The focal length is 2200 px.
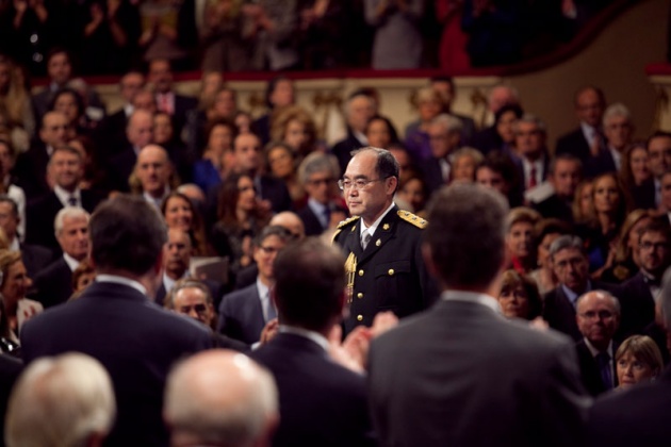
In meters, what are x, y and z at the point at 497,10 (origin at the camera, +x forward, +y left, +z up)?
(19.25, -1.42, 1.87)

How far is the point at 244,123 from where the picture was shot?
18283mm

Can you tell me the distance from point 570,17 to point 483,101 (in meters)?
1.18

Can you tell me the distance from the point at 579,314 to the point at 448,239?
6930 millimetres

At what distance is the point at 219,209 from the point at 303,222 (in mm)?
706

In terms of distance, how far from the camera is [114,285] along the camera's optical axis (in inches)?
248

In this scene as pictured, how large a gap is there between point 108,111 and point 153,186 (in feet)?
20.8

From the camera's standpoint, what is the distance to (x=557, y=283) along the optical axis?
13520mm

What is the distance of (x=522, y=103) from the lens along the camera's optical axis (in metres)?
19.9

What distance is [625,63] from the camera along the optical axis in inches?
783

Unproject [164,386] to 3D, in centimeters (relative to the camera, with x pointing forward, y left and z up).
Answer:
(616, 48, -46)

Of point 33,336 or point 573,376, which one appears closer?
point 573,376

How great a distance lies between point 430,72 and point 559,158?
13.9 feet

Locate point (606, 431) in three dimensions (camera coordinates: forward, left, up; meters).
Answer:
(5.47, -0.67, -0.52)

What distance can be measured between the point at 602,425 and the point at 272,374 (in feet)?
2.89

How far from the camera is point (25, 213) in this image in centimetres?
1546

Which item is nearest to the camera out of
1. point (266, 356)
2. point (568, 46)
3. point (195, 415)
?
point (195, 415)

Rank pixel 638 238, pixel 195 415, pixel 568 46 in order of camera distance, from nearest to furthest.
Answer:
pixel 195 415 → pixel 638 238 → pixel 568 46

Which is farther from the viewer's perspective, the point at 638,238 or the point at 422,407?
the point at 638,238

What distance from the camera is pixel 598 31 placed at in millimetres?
19923

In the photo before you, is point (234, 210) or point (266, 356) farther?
point (234, 210)

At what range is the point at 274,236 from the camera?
13.4m

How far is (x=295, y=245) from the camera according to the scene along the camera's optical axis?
19.4ft
